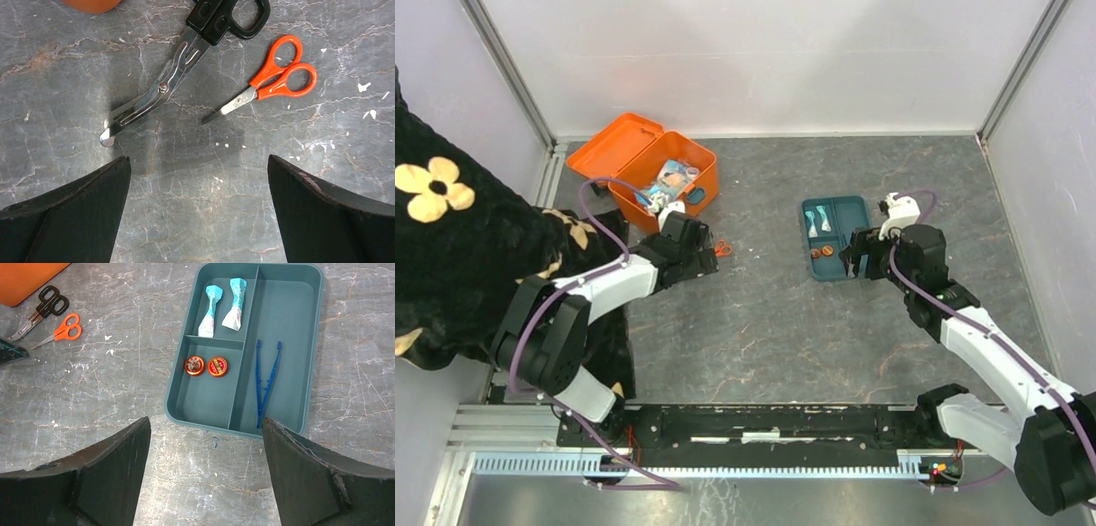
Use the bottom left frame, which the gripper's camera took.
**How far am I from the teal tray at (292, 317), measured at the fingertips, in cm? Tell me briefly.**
Measured from the fingertips, the teal tray at (292, 317) is 21.3 cm away.

